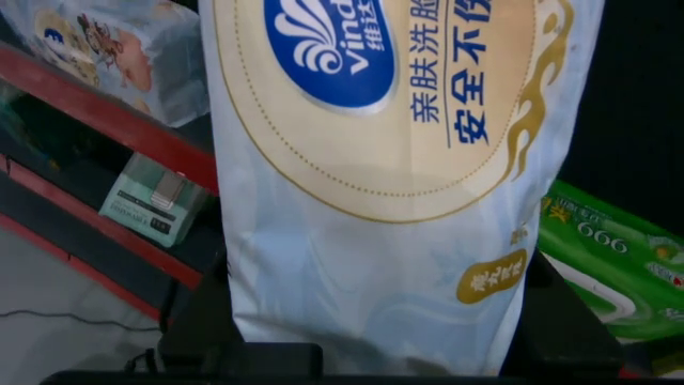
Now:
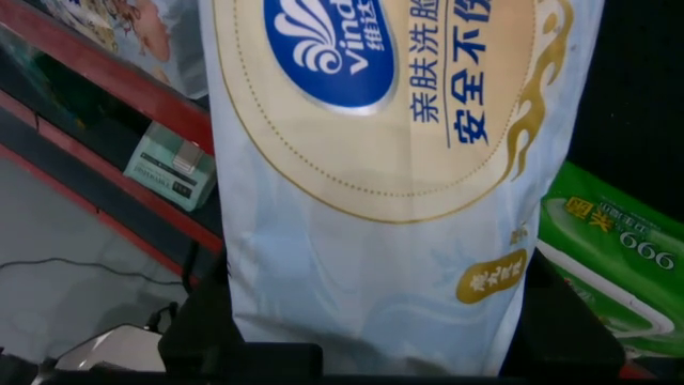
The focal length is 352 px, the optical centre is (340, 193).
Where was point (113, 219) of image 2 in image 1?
[86, 265]
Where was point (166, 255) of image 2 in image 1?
[143, 298]
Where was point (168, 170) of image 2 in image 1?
[145, 207]
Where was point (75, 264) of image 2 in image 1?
[42, 316]
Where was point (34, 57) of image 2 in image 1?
[10, 99]
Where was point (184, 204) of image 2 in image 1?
[162, 241]
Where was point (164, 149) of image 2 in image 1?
[141, 186]
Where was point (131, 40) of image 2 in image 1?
[113, 73]
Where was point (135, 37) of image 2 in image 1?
[117, 70]
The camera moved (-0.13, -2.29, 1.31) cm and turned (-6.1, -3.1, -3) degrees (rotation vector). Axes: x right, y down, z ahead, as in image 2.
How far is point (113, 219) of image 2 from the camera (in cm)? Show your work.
Match in image 1: (86, 265)
Lens distortion: small
Without the rotation = (86, 265) rotated by (6.1, 3.1, 3) degrees = (115, 213)
Shift in y = 213 − 219 = -6 px, too small to triangulate
Estimated depth ≈ 130.4 cm
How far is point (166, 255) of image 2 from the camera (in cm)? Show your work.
Match in image 1: (143, 298)
Lens distortion: small
Without the rotation = (143, 298) rotated by (6.1, 3.1, 3) degrees = (168, 247)
Shift in y = 247 − 255 = -8 px, too small to triangulate
Estimated depth ≈ 118.7 cm
